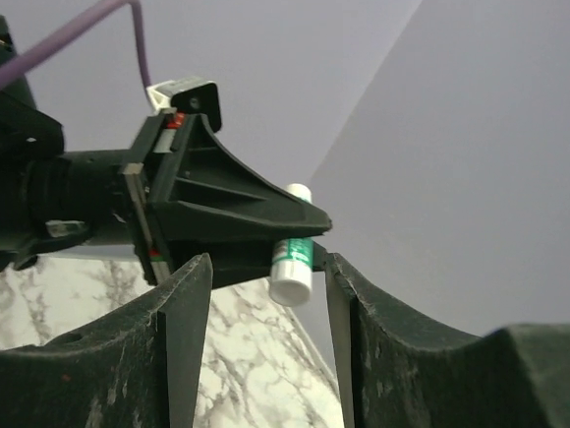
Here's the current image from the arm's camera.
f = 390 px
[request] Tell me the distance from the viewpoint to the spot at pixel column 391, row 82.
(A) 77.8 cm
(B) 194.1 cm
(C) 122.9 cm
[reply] A
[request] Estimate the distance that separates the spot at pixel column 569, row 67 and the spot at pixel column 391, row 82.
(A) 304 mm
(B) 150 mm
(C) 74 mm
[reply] A
